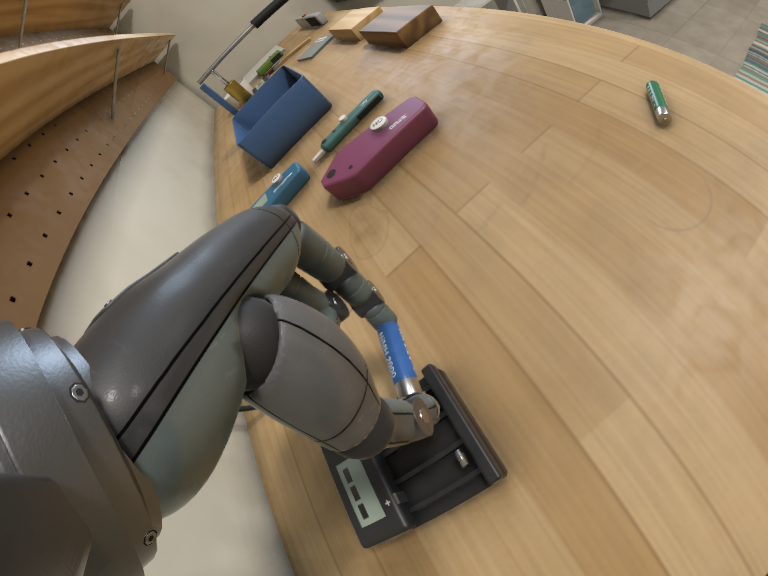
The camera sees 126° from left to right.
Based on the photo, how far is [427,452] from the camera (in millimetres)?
212

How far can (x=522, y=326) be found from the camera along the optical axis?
225 mm

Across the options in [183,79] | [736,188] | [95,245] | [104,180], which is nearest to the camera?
[736,188]

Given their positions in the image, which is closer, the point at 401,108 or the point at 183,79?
the point at 401,108

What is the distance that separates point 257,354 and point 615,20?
249.0cm

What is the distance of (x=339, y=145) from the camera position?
0.46 metres

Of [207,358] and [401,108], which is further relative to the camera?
[401,108]

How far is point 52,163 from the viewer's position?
292 mm

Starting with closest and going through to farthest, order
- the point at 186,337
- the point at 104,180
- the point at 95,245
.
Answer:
the point at 186,337
the point at 95,245
the point at 104,180

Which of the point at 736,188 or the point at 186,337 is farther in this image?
the point at 736,188

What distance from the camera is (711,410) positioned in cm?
12.9

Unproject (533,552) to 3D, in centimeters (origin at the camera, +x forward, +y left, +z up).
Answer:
(15.6, -9.1, -16.1)

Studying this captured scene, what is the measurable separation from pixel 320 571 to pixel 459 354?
0.22 meters

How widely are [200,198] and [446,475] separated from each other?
2.266 ft

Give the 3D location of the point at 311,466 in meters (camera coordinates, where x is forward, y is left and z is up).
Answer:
(0.276, 0.064, -0.157)

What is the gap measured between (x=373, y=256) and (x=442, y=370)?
138 millimetres

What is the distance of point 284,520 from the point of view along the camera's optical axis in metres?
0.27

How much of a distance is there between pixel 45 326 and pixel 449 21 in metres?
0.69

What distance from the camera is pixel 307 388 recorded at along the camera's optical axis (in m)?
0.09

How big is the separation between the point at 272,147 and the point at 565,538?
622 mm

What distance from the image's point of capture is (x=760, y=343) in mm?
120

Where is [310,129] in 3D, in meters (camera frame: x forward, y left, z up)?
(0.549, 0.126, 0.272)

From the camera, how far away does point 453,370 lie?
241 millimetres
